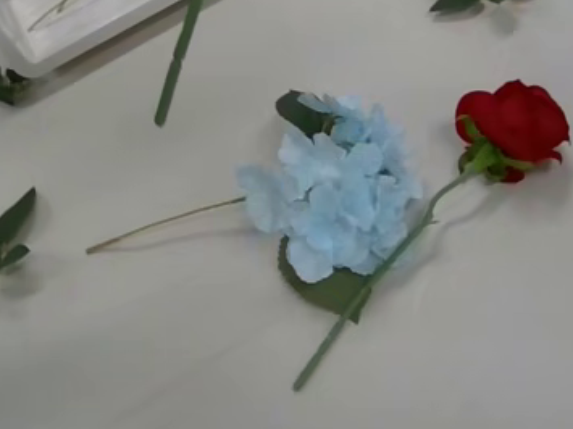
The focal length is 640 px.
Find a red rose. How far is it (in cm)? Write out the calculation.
Location: (518, 121)
Opposite edges: (495, 91), (531, 165)
Span in pixels = √((531 - 495)² + (165 - 91)²) = 82 px
True span ≈ 6.7 cm
Distance from the camera = focal length × true span / span in pixels = 640 × 6.7 / 82 = 52.3 cm
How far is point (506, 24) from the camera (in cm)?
66.5
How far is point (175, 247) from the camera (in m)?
0.585
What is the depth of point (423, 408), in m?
0.440
